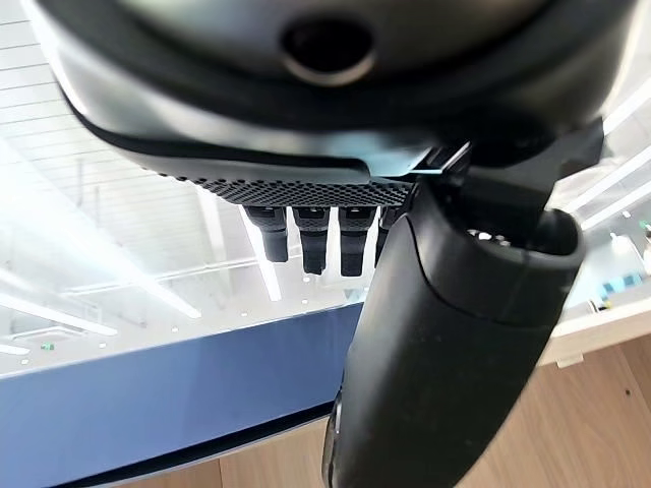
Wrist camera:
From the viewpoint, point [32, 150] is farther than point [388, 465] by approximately 9.7 centimetres.
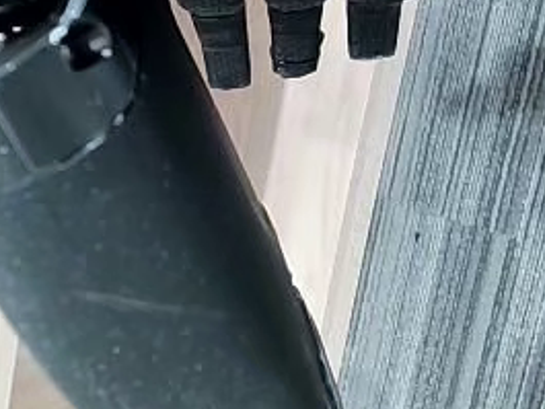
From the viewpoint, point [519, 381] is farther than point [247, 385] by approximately 58.1 centimetres.
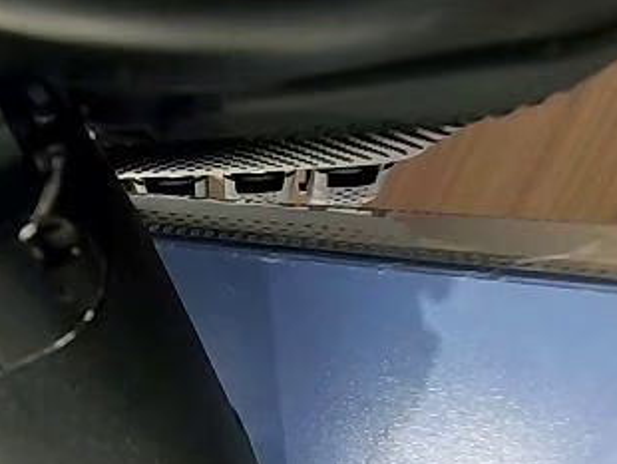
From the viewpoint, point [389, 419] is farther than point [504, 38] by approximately 5.8 centimetres.
